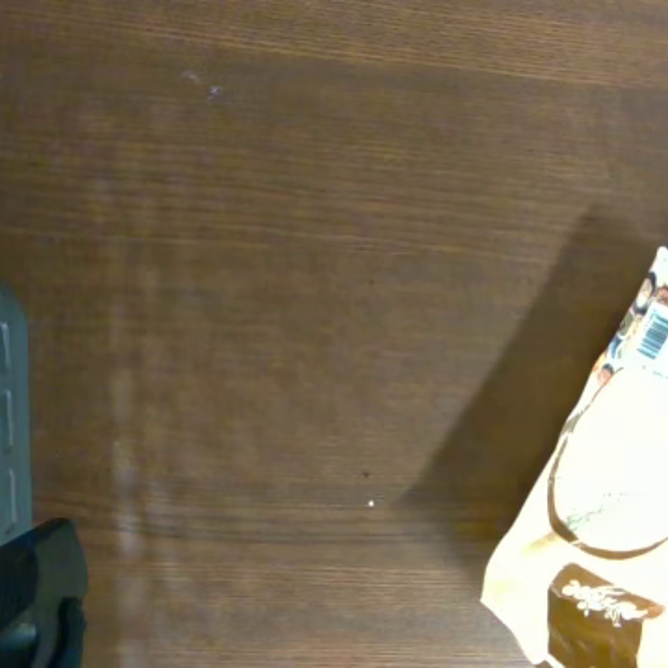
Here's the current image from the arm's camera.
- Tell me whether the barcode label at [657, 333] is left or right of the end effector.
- right
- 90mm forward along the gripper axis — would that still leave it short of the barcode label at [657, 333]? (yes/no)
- yes
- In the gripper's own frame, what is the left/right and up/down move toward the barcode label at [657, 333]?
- right by 145mm, then down by 68mm
